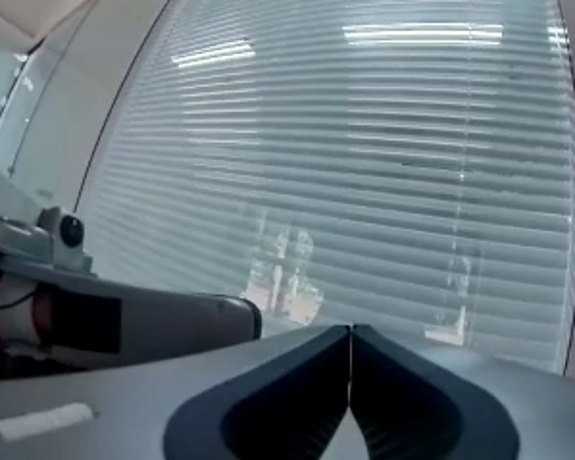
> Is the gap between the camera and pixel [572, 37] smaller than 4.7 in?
no
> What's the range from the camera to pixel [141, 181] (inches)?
23.6 in
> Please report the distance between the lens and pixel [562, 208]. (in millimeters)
234 mm
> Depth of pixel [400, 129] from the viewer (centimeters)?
34.8 cm
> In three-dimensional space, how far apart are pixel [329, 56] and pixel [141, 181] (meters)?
0.455 m
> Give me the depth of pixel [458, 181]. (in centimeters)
30.4 cm
